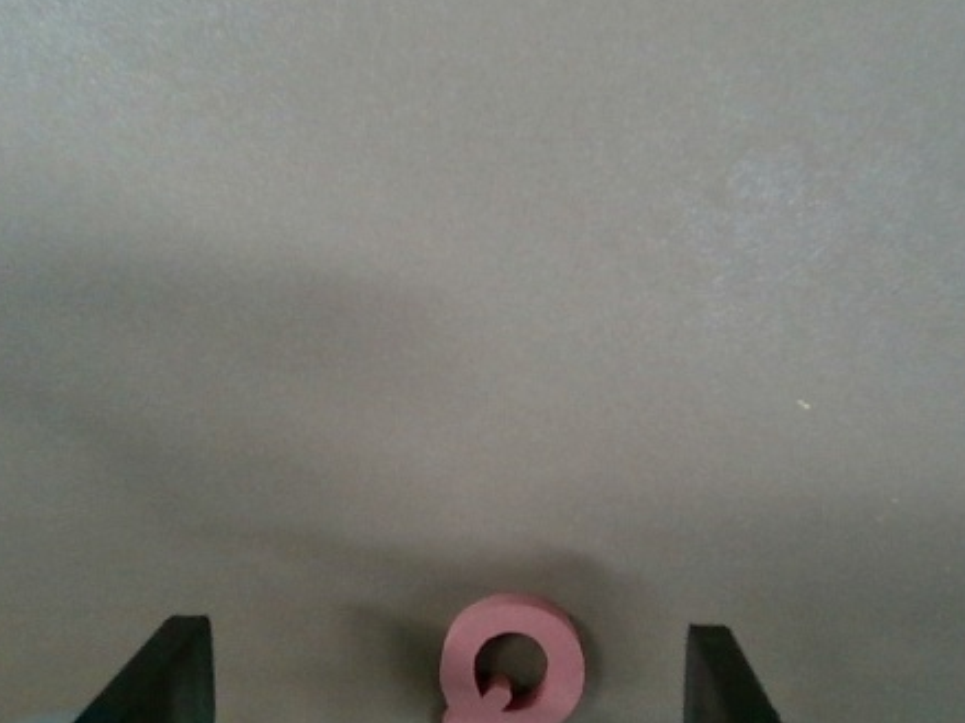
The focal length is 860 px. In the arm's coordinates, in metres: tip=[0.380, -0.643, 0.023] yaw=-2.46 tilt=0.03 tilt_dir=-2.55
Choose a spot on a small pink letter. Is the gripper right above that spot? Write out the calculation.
Small pink letter: pixel (508, 666)
Going straight down, the gripper lands at: (454, 619)
Gap right in the picture ≈ 0.012 m
Gap up in the picture ≈ -0.014 m
Picture right, in the arm's axes = (cos(yaw), sin(yaw)) = (cos(-2.46), sin(-2.46)) = (-0.777, -0.630)
Picture up, in the arm's axes = (-sin(yaw), cos(yaw)) = (0.630, -0.777)
Move = gap right × picture right + gap up × picture up = 0.012 × (-0.777, -0.630) + (-0.014) × (0.630, -0.777) = (-0.018, 0.003) m
Target = tip + move = (0.380, -0.643) + (-0.018, 0.003) = (0.362, -0.640) m
Distance to move = √((-0.018)² + 0.003²) = 0.018 m
Lined up (within 0.02 m)? 0.018 < 0.02, so yes
